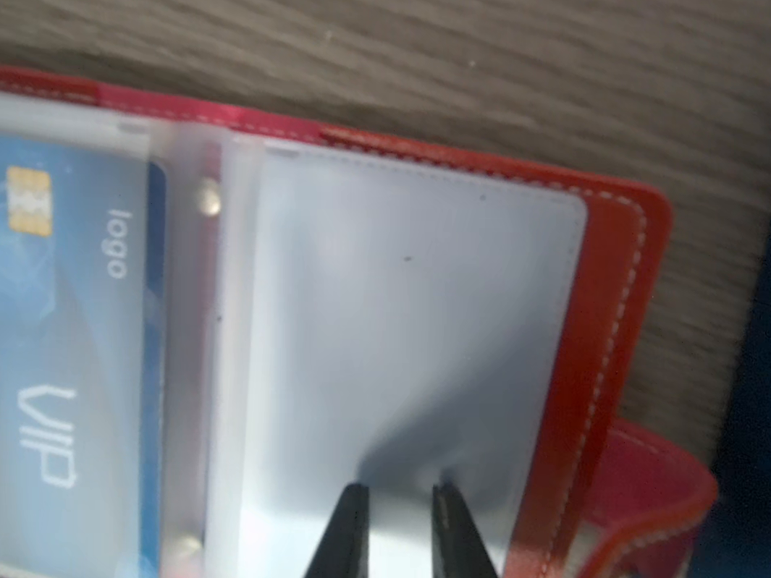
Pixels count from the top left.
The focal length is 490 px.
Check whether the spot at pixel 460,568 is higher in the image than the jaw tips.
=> no
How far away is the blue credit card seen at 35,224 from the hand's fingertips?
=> 80 mm
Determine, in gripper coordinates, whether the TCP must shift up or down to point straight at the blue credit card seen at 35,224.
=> up
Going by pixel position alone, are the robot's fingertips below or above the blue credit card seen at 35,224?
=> below
